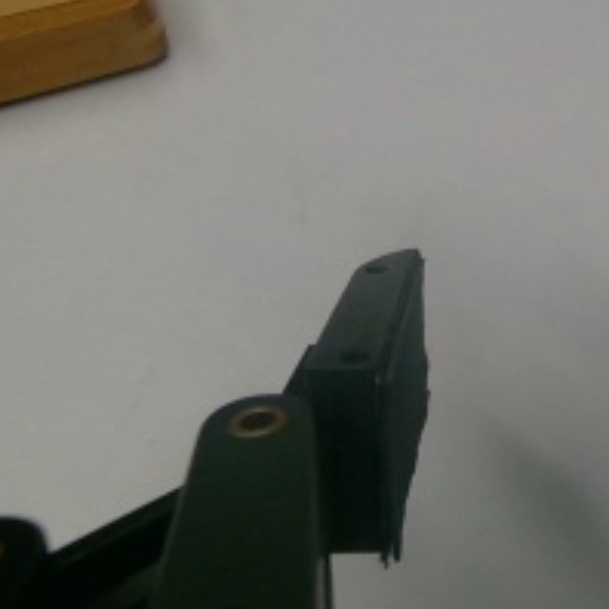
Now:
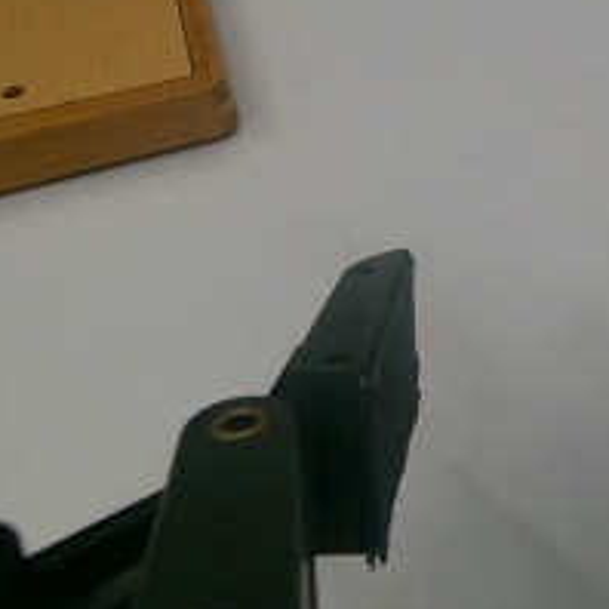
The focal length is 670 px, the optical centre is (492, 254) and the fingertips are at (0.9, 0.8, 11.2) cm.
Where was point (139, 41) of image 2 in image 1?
out of view
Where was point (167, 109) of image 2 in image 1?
[82, 33]
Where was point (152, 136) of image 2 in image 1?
[67, 65]
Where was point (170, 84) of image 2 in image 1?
[83, 4]
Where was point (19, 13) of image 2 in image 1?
out of view
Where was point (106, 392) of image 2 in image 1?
[42, 368]
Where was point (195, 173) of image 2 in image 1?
[121, 108]
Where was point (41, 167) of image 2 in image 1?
out of view
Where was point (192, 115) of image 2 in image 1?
[112, 40]
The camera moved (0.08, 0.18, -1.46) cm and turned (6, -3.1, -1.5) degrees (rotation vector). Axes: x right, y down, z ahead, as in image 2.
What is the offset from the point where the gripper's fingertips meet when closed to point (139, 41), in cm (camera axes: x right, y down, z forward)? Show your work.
Match in image 1: out of view, so can't triangulate
Depth by eye ~ 21.1 cm
Right of the camera = (x - centre x) * depth / focal length = (139 - 492) * 21.1 / 670 = -11.1 cm
Down from the camera = (y - centre y) * depth / focal length = (41 - 254) * 21.1 / 670 = -6.7 cm
From the fingertips = (right, down, depth) - fingertips = (-11.1, -6.7, 21.1) - (0.9, 0.8, 11.2) = (-12.0, -7.5, 9.9) cm
Between the fingers? no
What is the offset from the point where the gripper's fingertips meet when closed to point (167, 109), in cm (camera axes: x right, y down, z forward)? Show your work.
Match in image 1: (82, 33)
Lens distortion: small, but the point shifts too little to triangulate reliably
Depth by eye ~ 19.7 cm
Right of the camera = (x - centre x) * depth / focal length = (167 - 492) * 19.7 / 670 = -9.6 cm
Down from the camera = (y - centre y) * depth / focal length = (109 - 254) * 19.7 / 670 = -4.3 cm
From the fingertips = (right, down, depth) - fingertips = (-9.6, -4.3, 19.7) - (0.9, 0.8, 11.2) = (-10.5, -5.1, 8.5) cm
Between the fingers? no
